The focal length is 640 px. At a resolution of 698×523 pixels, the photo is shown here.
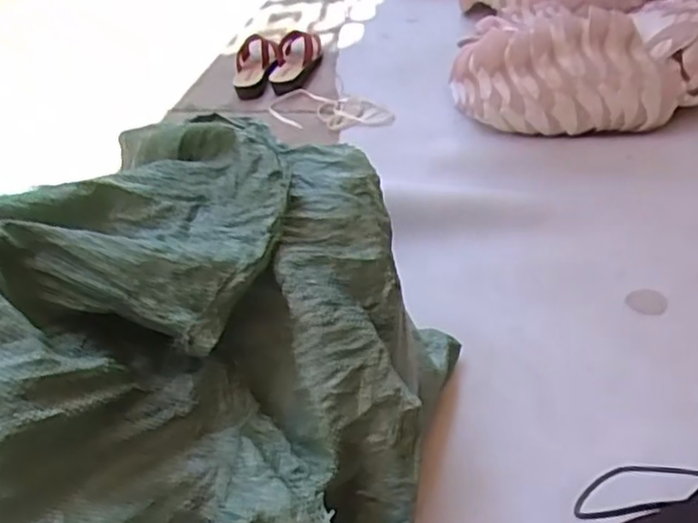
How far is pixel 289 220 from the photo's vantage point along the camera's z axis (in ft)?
1.766

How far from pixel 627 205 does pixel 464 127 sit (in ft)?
1.148

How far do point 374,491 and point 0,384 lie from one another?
293 mm

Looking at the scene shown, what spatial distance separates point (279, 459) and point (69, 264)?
20.9 centimetres

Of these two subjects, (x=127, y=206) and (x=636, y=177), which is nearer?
(x=127, y=206)

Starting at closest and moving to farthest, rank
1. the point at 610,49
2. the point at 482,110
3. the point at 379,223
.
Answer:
the point at 379,223 < the point at 610,49 < the point at 482,110

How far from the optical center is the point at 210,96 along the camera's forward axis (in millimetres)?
1462

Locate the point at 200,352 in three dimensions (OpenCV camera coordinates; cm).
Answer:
(-10.9, 6.7, 46.9)

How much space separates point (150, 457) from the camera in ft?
1.457

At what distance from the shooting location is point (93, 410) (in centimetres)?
39.7

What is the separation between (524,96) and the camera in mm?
1103

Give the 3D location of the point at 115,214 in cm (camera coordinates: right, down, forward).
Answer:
(-18.6, -3.7, 50.8)

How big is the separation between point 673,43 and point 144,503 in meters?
1.098

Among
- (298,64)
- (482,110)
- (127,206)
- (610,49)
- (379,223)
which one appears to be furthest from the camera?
(298,64)

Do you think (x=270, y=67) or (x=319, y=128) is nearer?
(x=319, y=128)

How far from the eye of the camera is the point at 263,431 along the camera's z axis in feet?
1.642

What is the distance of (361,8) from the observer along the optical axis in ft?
5.856

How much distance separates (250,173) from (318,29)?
4.387ft

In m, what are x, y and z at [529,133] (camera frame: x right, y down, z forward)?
(0.325, -0.231, 1.156)

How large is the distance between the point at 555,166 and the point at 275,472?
0.815 metres

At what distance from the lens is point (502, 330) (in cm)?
83.2

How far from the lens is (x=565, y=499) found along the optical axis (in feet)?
2.127

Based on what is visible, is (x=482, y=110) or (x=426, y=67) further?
(x=426, y=67)
